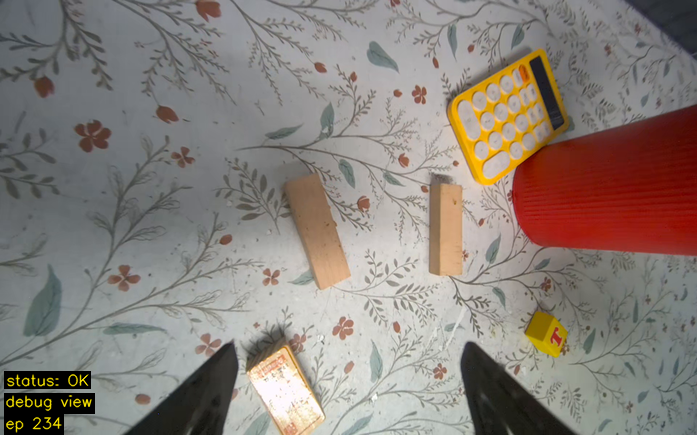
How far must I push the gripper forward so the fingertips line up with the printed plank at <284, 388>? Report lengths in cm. 3.7
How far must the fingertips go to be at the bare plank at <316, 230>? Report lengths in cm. 9.3
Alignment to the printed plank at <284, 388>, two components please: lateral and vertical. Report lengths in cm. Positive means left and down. +4.1, +8.1
